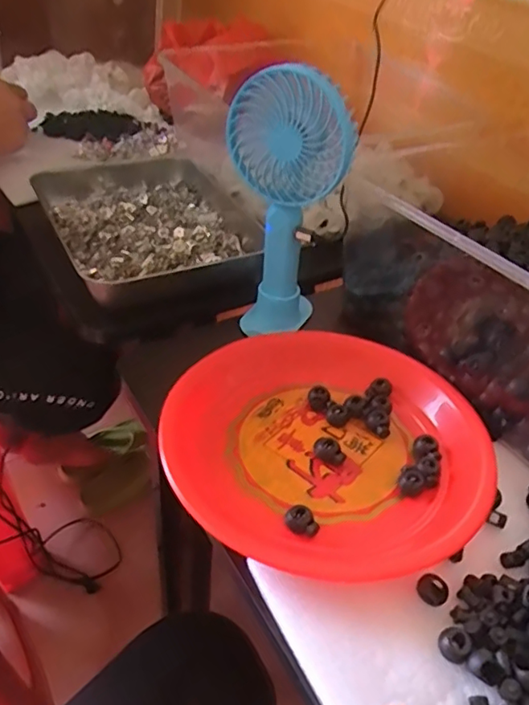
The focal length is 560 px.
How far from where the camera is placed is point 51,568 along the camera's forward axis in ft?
3.43

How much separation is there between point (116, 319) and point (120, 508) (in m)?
0.76

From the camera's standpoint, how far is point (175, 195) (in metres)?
0.71

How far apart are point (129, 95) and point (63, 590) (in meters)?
0.89

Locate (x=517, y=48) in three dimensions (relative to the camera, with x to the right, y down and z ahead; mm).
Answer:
(280, -337, 618)

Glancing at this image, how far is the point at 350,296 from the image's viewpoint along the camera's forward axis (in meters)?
0.53

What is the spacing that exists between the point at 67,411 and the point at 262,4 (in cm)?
89.1

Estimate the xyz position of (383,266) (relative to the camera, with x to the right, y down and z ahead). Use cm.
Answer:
(11.8, -8.5, 55.5)

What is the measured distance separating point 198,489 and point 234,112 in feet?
0.94

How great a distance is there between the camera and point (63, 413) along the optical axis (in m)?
0.81

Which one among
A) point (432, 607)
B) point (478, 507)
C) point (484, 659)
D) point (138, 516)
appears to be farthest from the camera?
point (138, 516)

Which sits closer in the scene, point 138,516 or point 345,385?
point 345,385

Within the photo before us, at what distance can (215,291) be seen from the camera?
1.824ft

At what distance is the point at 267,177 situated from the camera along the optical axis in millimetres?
459

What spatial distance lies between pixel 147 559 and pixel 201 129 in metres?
0.80

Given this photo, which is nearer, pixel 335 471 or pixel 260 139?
pixel 335 471

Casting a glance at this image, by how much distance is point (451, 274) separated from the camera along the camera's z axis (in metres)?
0.49

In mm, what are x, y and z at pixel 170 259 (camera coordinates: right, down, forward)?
(-94, -93, 563)

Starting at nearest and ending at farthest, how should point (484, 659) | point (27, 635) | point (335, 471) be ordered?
1. point (484, 659)
2. point (335, 471)
3. point (27, 635)

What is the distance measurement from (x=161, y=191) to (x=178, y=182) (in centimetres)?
2.5

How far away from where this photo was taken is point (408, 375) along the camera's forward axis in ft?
1.53

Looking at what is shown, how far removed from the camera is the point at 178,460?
14.44 inches
